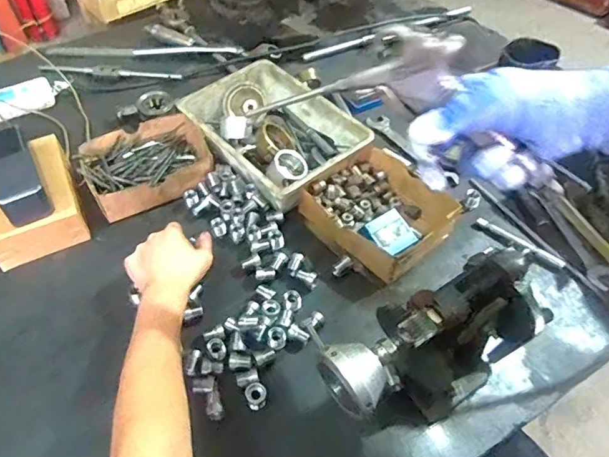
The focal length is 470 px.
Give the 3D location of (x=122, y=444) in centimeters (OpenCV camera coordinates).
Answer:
(-12.8, 15.1, 31.5)

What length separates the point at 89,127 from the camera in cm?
74.9

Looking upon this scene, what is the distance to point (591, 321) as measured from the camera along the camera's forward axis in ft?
1.891

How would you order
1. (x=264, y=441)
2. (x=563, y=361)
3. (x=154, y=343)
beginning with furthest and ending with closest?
(x=563, y=361), (x=264, y=441), (x=154, y=343)

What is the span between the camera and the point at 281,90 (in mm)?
734

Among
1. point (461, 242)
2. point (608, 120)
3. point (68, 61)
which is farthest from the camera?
point (68, 61)

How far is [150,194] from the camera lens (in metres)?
0.623

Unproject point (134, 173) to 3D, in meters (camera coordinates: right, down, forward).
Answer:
(-0.244, -0.078, 0.643)

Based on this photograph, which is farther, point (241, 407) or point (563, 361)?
point (563, 361)

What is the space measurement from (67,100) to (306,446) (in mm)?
687

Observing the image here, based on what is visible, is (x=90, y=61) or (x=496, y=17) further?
(x=496, y=17)

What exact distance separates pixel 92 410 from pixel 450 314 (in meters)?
0.392

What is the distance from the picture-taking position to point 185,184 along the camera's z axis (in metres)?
0.639

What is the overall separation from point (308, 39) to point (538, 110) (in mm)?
699

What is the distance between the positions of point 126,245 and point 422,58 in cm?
45.4

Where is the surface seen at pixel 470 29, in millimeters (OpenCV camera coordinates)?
(310, -380, 932)

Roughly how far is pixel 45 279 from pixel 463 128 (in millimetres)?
516

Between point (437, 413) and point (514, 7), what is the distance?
2.240m

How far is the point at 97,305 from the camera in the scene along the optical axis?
56.9cm

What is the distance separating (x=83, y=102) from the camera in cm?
78.4

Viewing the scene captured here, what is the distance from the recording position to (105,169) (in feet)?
2.069

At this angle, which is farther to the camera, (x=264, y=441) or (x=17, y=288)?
(x=17, y=288)

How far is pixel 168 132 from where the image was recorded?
2.315 ft
